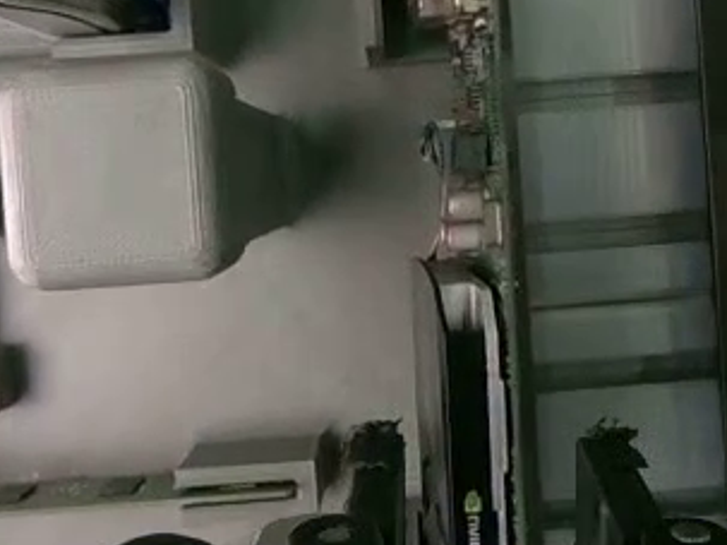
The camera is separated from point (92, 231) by 122 mm.
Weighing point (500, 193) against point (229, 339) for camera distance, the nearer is point (500, 193).
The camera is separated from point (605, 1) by 256 mm.
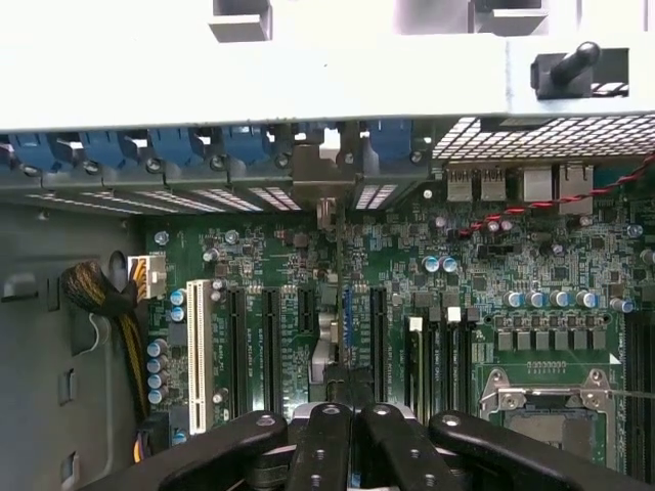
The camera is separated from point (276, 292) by 227 mm.
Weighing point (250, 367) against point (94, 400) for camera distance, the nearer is point (94, 400).
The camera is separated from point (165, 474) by 79 mm.
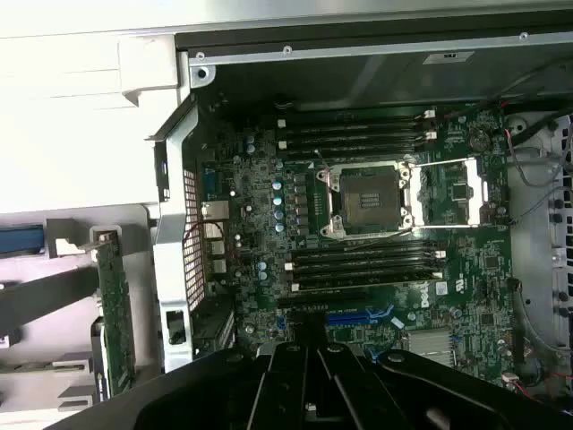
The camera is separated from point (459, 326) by 358 mm.
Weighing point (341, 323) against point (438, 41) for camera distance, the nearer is point (438, 41).
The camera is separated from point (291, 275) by 337 mm.
